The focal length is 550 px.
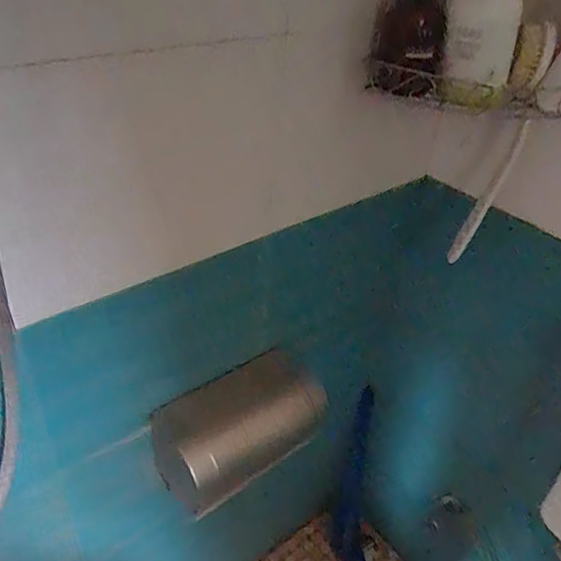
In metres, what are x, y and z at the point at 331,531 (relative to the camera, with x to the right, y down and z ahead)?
(0.119, 0.590, 1.288)

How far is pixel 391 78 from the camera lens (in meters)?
0.65

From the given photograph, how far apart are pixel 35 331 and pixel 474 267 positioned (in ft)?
2.15

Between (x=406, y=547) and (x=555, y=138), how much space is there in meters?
0.96

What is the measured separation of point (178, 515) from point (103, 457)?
0.970 ft

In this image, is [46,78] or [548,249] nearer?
[46,78]

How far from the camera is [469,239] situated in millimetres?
811

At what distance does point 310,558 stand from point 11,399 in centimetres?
94.4

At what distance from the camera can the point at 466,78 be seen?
60.7cm

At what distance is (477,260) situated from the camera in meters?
0.87

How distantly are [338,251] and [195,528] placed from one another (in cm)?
56.9

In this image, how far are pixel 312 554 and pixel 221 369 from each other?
731 mm

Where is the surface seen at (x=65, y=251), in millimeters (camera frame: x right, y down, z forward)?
(-281, -37, 714)

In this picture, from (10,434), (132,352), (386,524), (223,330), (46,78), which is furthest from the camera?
(386,524)

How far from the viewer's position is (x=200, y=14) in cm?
45.2

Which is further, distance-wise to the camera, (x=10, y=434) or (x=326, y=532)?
(x=326, y=532)

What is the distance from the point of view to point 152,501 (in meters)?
0.88

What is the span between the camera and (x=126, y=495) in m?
0.82

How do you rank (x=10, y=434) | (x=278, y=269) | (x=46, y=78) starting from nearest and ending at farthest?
(x=46, y=78) → (x=10, y=434) → (x=278, y=269)

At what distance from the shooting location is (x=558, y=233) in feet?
2.55

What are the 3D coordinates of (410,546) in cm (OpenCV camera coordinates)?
(29.4, 60.1, 123.8)

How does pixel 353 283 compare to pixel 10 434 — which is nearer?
pixel 10 434

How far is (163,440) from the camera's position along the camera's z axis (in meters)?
0.78
